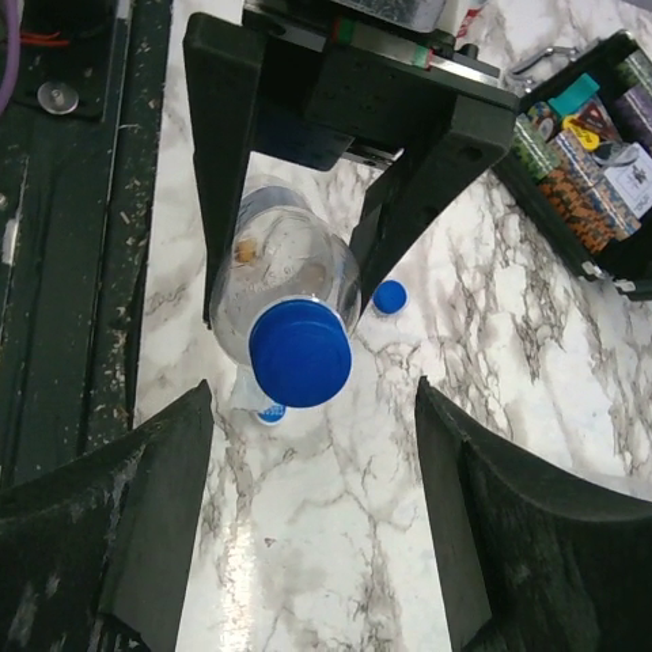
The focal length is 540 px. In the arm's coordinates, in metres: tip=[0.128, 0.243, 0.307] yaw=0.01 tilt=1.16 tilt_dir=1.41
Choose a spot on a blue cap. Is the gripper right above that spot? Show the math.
Blue cap: at (299, 345)
Where the gripper would land: (301, 404)
Error right in the image ≈ -0.004 m
Error up in the image ≈ 0.016 m
Image right, in the arm's axes = (cos(yaw), sin(yaw)) = (cos(0.01), sin(0.01)) = (1.000, 0.010)
Image up, in the arm's axes = (-sin(yaw), cos(yaw)) = (-0.010, 1.000)
Move = error right × image right + error up × image up = -0.004 × (1.000, 0.010) + 0.016 × (-0.010, 1.000) = (-0.004, 0.016) m
Target = tip + move = (0.128, 0.243) + (-0.004, 0.016) = (0.124, 0.259) m
Distance to move = √((-0.004)² + 0.016²) = 0.016 m
Lined up (within 0.02 m)? 0.016 < 0.02, so yes
